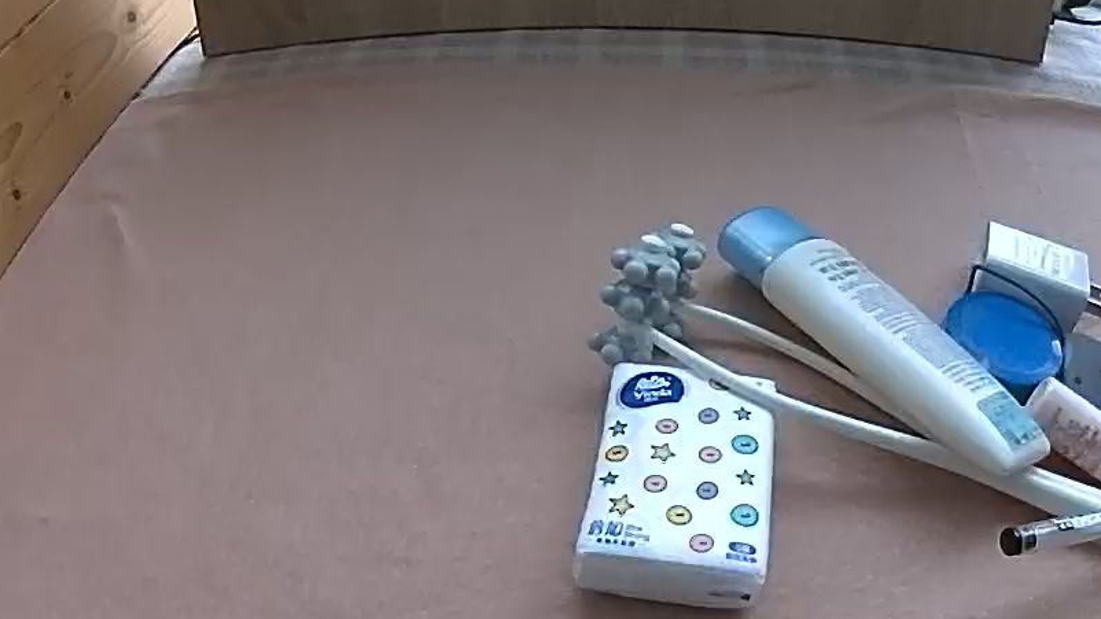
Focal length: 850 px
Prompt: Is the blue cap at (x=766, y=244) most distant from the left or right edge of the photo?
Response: Left.

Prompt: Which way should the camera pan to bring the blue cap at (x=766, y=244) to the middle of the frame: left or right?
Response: Right.

